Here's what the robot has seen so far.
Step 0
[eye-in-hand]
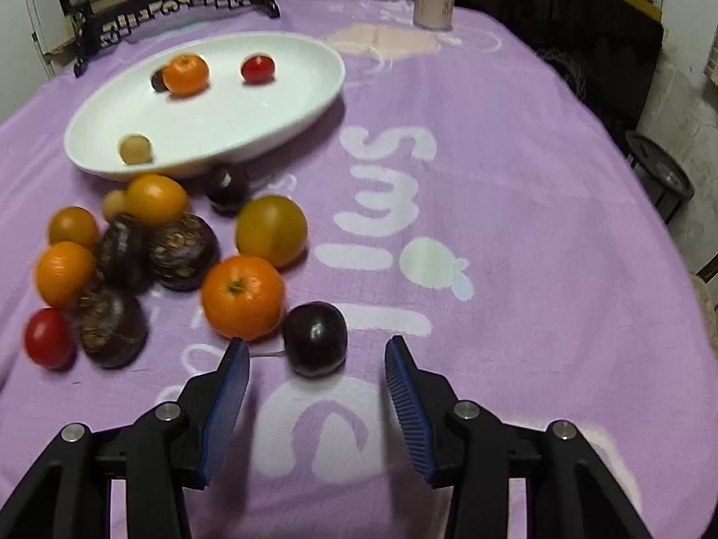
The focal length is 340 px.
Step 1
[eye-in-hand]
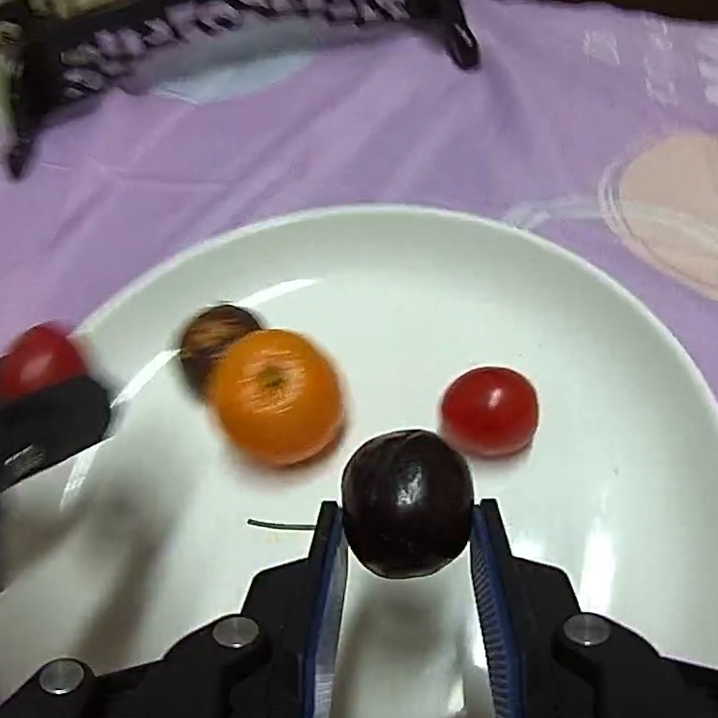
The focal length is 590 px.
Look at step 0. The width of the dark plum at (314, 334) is 1.0 inches.
